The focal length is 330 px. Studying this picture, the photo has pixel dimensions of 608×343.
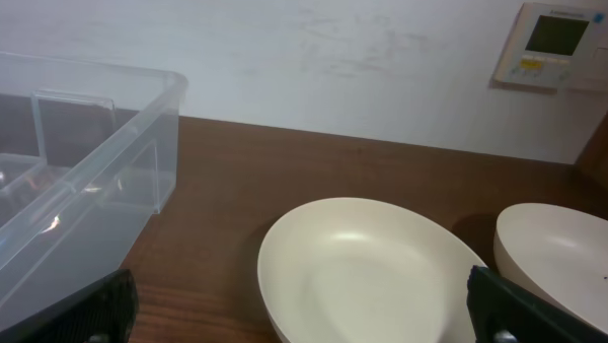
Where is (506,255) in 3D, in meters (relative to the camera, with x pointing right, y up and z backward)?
(0.194, -0.080, -0.320)

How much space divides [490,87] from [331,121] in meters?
0.278

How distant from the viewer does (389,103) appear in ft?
1.932

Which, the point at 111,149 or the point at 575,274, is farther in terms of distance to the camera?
the point at 575,274

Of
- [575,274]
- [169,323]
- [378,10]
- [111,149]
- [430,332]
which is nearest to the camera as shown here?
[111,149]

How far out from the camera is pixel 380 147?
1.983 ft

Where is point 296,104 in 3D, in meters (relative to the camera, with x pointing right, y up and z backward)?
(-0.014, 0.122, -0.595)

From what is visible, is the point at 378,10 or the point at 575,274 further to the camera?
the point at 378,10

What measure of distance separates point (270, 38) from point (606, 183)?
0.634 m

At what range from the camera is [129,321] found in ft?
0.298

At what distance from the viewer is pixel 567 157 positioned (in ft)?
2.090

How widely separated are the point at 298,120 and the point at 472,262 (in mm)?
391

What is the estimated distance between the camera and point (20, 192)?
0.361 m

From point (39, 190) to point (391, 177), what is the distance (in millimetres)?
465

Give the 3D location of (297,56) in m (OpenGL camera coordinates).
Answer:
(-0.011, 0.194, -0.551)

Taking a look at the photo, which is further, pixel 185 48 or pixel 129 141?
pixel 185 48

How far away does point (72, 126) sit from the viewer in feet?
1.298

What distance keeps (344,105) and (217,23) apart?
25.4 cm

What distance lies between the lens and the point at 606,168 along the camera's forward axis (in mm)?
589

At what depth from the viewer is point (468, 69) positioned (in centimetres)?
55.4

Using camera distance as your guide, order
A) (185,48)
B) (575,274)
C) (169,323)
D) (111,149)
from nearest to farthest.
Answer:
(111,149) < (169,323) < (575,274) < (185,48)

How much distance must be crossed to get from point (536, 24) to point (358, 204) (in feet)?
1.385

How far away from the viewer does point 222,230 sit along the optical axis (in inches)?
14.16
